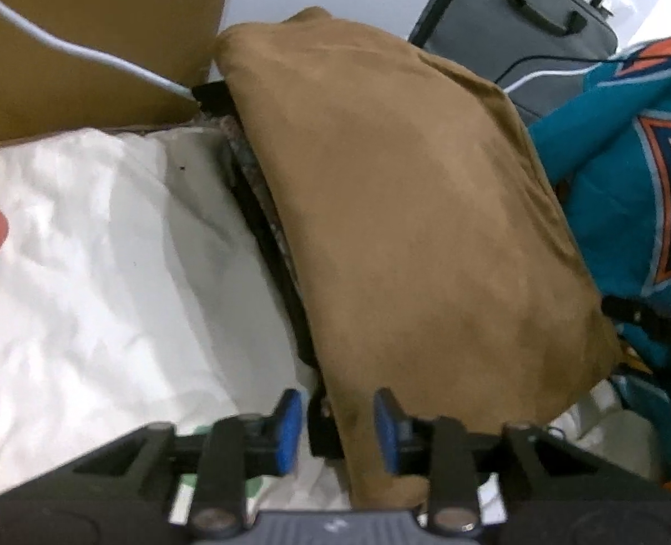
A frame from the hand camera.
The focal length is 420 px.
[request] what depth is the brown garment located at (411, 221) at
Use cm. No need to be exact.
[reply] approximately 20 centimeters
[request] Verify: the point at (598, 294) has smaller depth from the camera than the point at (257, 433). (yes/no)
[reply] no
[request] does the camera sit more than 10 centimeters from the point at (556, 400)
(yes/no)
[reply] yes
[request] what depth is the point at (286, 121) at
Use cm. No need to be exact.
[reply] approximately 20 centimeters
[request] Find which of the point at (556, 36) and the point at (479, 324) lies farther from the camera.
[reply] the point at (556, 36)
